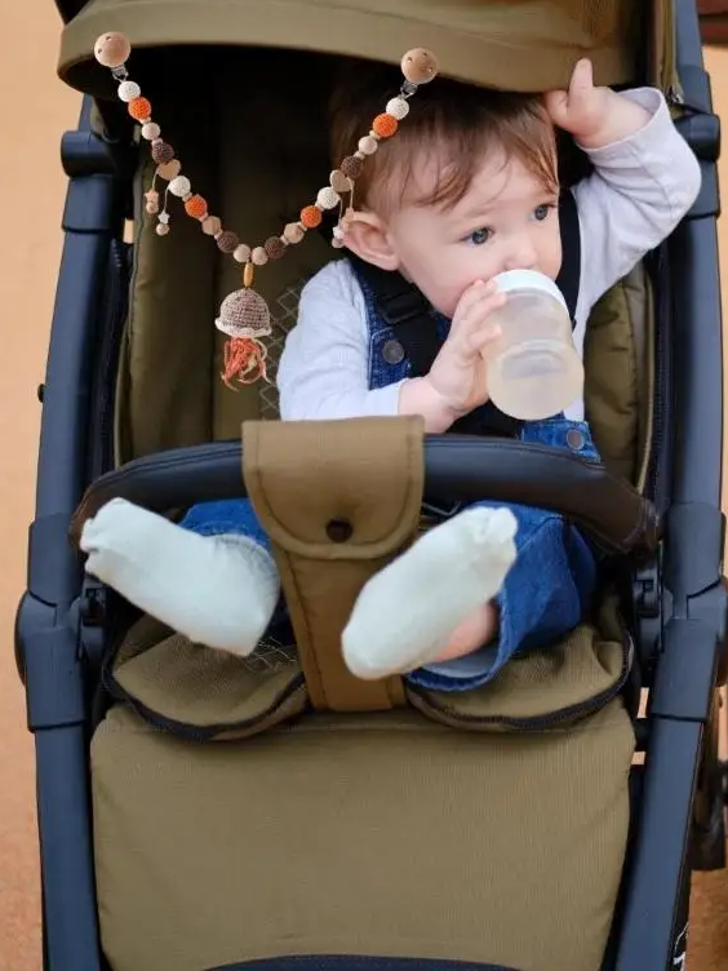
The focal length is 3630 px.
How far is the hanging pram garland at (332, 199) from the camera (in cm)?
248.5
